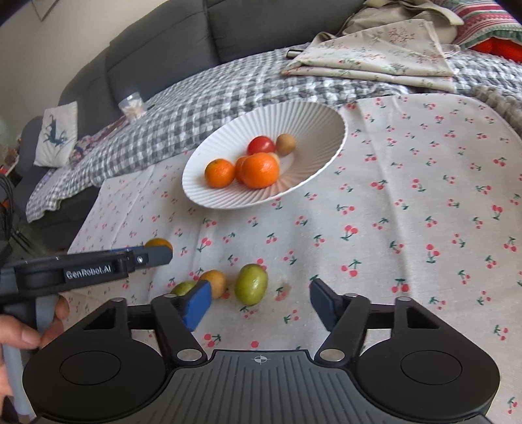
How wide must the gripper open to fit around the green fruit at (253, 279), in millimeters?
25 mm
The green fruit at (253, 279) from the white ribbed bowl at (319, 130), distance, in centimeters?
20.3 cm
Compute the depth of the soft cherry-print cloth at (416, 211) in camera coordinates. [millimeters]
194 mm
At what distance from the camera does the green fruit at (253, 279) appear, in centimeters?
19.4 cm
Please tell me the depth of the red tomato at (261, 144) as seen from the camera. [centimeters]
29.8 cm
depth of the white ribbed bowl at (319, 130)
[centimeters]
28.5 cm
